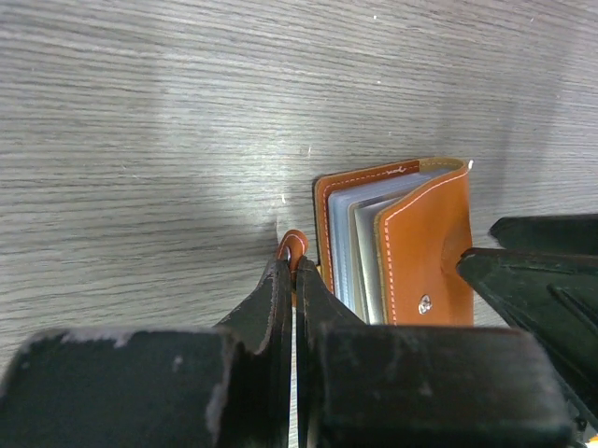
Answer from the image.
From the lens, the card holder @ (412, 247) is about 15 cm away.
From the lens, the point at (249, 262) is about 15 cm away.
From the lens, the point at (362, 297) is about 15 cm away.
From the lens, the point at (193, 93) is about 13 cm away.
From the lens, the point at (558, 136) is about 23 cm away.
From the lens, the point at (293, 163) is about 15 cm away.
